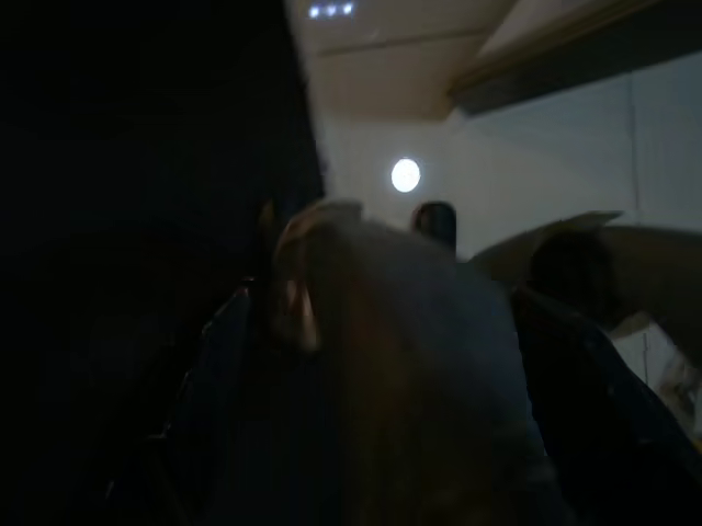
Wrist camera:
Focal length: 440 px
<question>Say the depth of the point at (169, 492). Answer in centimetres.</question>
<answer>6.8 cm</answer>
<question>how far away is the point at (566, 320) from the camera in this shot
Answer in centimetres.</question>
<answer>9.0 cm</answer>
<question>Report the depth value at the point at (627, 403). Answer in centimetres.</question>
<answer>7.1 cm</answer>
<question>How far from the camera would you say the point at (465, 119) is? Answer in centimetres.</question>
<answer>66.3 cm</answer>
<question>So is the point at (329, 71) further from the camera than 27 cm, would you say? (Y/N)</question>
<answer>Y</answer>
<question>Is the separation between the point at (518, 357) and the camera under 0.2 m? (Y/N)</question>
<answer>Y</answer>
